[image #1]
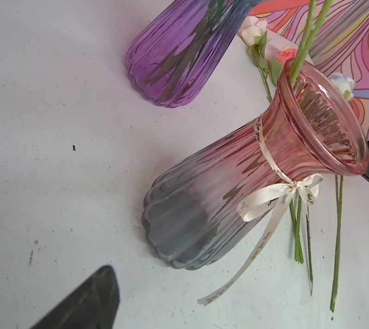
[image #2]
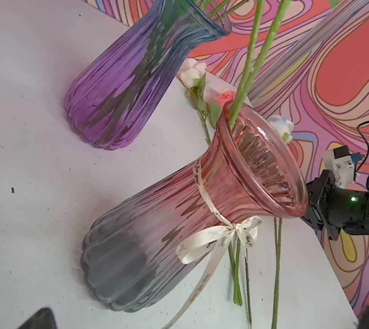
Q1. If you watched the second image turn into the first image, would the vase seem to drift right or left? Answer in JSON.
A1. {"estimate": "right"}

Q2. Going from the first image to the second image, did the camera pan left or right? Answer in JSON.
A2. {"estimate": "right"}

